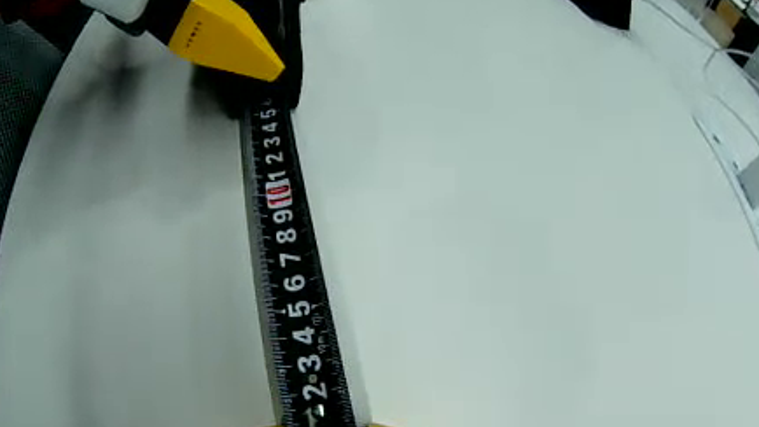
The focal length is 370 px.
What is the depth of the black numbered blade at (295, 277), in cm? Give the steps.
Real size ≈ 2.2 cm
Edges: (257, 286), (321, 272)
Apparent size = √((321 - 257)² + (286 - 272)²) = 66 px
Depth = focal length · real size / apparent size = 370 · 2.2 / 66 = 12.3 cm
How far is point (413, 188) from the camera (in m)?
0.17
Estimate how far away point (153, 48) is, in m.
0.23
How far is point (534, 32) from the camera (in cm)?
22.9
